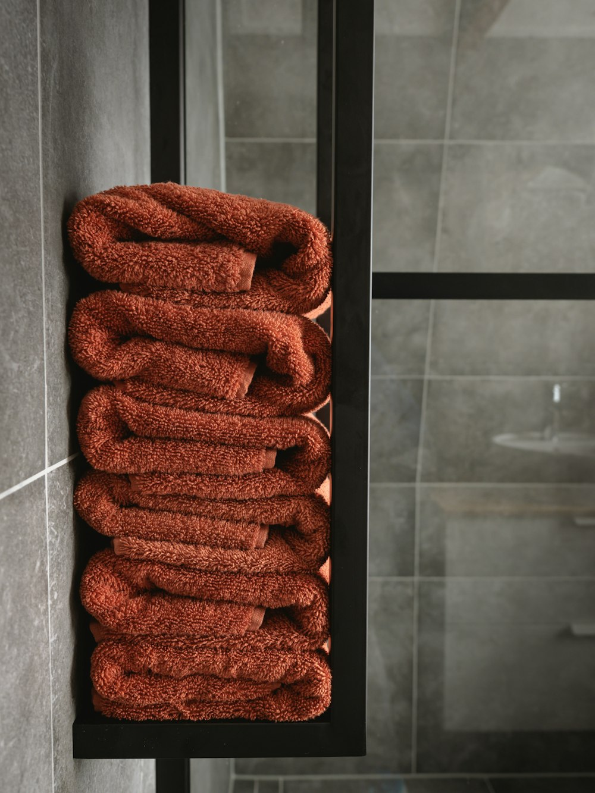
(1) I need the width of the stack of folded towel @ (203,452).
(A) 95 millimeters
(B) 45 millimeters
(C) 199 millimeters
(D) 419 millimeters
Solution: C
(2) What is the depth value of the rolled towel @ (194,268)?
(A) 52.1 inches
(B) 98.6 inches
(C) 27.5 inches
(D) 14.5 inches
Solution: C
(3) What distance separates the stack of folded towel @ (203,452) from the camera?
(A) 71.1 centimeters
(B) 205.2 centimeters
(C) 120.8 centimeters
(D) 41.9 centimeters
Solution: A
